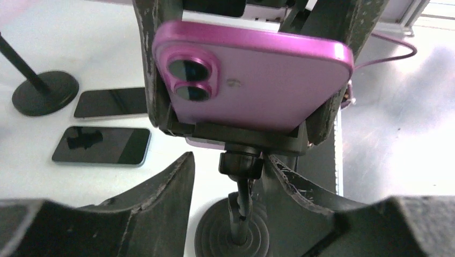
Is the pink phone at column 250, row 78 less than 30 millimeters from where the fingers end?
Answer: No.
